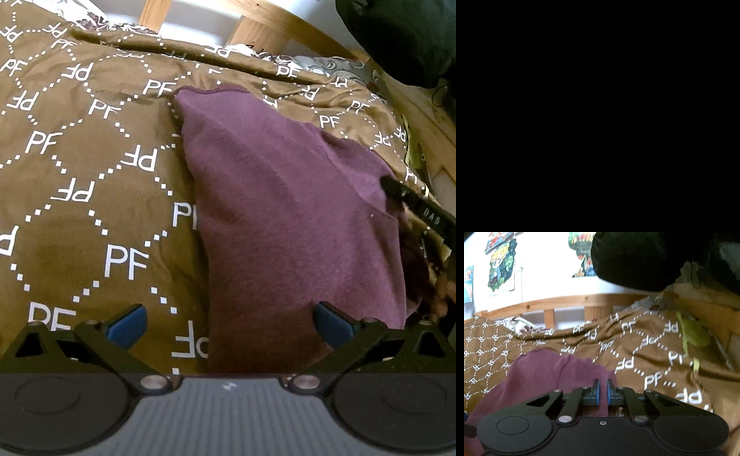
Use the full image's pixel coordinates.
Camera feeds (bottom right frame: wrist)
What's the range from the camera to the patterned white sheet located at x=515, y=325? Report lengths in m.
0.495 metres
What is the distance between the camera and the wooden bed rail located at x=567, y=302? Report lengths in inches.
19.7 inches
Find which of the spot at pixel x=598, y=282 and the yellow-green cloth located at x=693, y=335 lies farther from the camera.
the spot at pixel x=598, y=282
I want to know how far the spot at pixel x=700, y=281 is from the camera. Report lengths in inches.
8.6 inches
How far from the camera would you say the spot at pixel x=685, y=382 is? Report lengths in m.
0.155 metres
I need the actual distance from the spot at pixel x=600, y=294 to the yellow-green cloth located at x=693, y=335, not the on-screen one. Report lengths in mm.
381 millimetres
